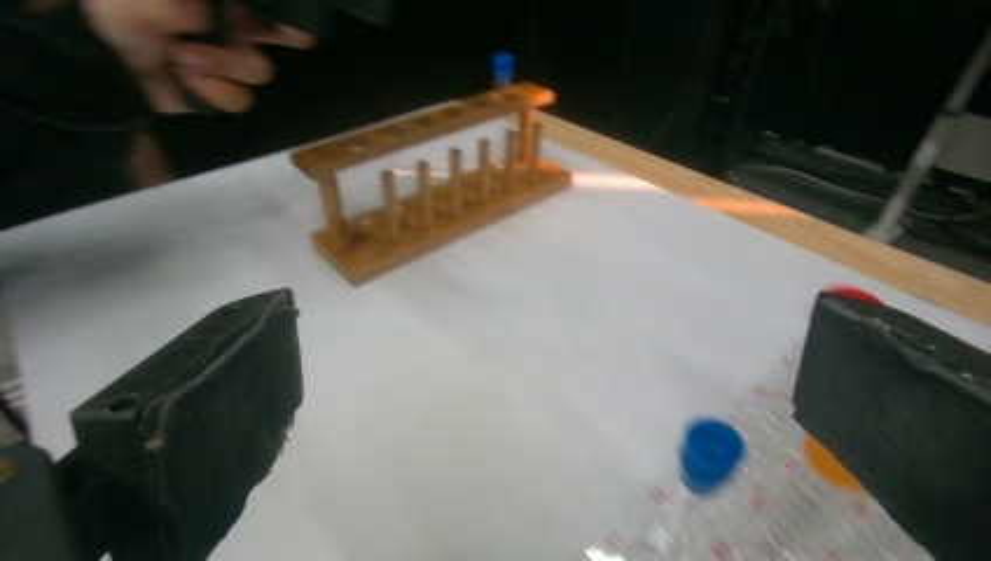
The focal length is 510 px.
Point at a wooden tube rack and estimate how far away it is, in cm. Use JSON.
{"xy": [370, 241], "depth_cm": 39.7}
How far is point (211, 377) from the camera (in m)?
0.065
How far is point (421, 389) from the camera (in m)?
0.301
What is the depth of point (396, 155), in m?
0.548
